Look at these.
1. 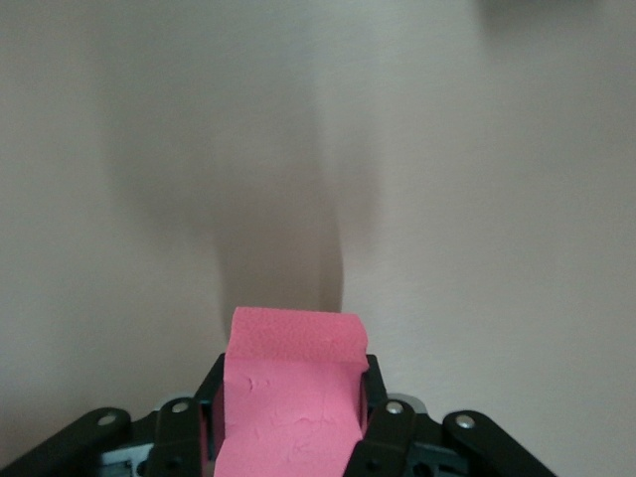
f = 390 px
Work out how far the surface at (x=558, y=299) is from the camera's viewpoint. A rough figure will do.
22 centimeters

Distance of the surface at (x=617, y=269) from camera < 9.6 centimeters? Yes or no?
No

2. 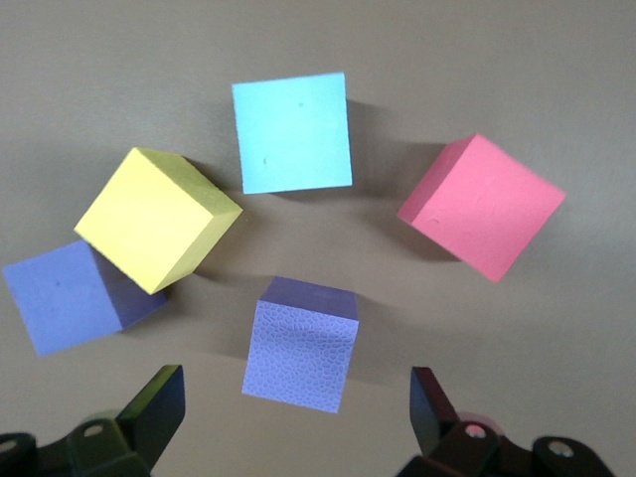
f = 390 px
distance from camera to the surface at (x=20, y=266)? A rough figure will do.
23 centimeters

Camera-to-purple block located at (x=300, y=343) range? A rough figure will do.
23 centimeters

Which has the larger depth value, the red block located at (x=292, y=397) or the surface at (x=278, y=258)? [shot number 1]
The surface at (x=278, y=258)

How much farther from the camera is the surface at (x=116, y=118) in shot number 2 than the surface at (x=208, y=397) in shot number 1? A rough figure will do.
15 centimeters

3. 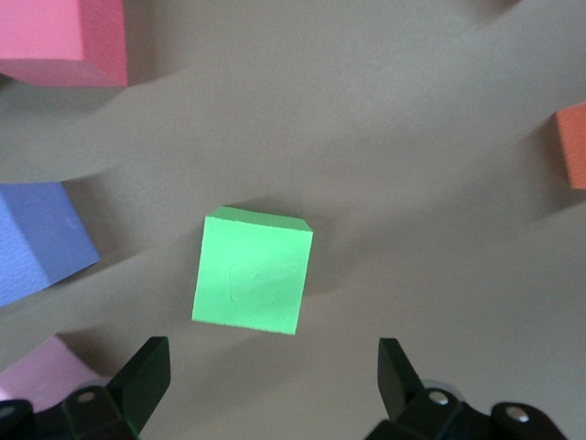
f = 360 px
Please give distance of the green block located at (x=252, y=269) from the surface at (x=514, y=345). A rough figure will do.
23 centimeters

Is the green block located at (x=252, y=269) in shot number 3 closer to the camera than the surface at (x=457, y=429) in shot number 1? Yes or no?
No

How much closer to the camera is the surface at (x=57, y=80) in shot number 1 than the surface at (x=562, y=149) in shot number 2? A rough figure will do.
6 centimeters

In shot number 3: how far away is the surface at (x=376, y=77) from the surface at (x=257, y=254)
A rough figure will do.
15 centimeters

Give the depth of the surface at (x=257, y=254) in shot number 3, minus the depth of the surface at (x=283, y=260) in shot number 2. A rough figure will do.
-8 centimeters

